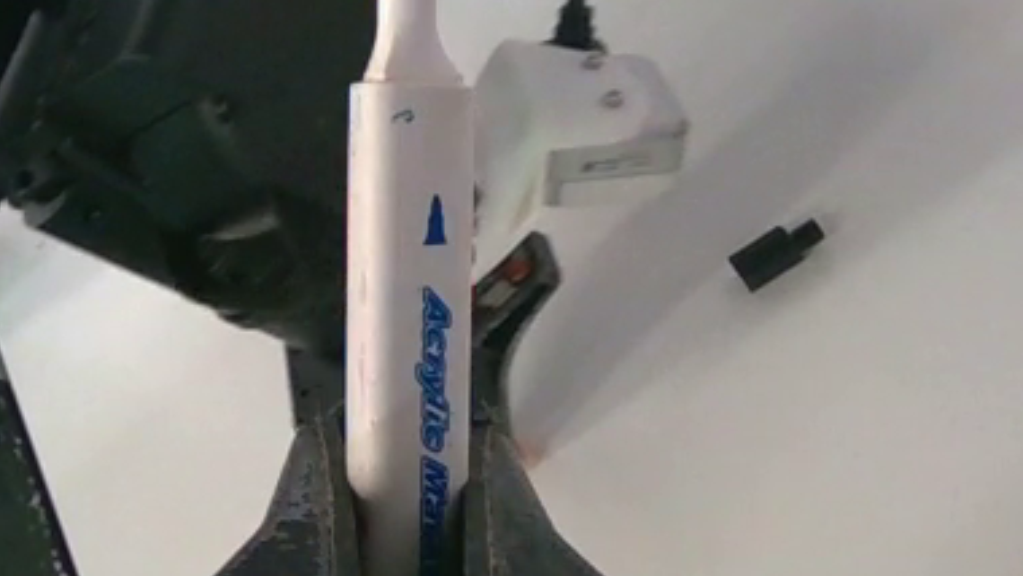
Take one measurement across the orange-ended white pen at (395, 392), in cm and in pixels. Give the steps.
True span ≈ 1.2 cm
Edges: (348, 392), (469, 392)
Span in pixels = 469 - 348 = 121 px
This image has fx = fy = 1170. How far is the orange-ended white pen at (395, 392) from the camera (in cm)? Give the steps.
Depth = focal length · true span / span in pixels = 1170 · 1.2 / 121 = 11.6 cm
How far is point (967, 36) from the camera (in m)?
0.431
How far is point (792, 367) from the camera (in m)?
0.409
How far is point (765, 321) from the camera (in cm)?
42.1
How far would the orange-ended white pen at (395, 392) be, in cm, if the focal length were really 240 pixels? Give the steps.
Depth = focal length · true span / span in pixels = 240 · 1.2 / 121 = 2.4 cm
